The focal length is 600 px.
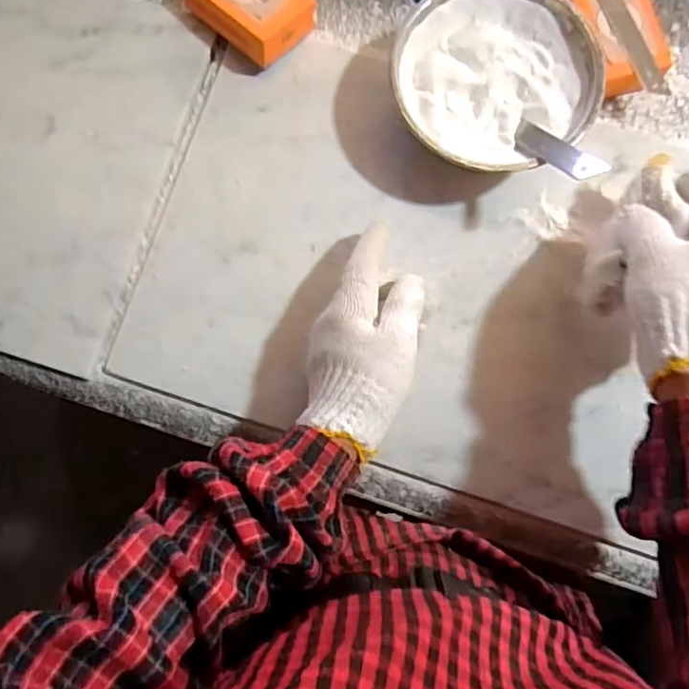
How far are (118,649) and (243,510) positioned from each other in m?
0.08

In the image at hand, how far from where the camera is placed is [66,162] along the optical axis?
45.5cm

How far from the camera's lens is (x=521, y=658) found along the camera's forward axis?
0.922 feet

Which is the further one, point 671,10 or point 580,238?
point 671,10

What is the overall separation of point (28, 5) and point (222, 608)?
49.2 cm

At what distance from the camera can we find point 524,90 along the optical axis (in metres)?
0.44

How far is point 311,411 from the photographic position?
0.37m

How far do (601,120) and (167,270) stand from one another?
36.4cm

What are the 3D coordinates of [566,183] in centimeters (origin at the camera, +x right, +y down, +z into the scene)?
(17.1, -12.5, 47.2)

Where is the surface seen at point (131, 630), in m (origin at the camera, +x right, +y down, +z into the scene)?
(-0.095, 0.127, 0.264)

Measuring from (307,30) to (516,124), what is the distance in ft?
0.59

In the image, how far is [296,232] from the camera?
1.492 ft

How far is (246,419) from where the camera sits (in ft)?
1.44

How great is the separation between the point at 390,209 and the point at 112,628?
1.092 feet

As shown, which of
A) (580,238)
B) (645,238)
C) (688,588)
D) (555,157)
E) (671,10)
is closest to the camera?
(688,588)

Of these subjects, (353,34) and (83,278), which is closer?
(83,278)

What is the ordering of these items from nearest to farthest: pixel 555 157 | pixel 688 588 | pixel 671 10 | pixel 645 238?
pixel 688 588 < pixel 645 238 < pixel 555 157 < pixel 671 10

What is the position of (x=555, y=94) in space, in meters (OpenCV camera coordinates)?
(0.152, -0.182, 0.440)

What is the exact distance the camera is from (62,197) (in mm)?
450

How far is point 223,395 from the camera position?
1.433ft

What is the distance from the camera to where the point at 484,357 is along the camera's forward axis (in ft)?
1.47

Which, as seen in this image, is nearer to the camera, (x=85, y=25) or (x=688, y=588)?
(x=688, y=588)

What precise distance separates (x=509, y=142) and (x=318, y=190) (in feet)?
0.47
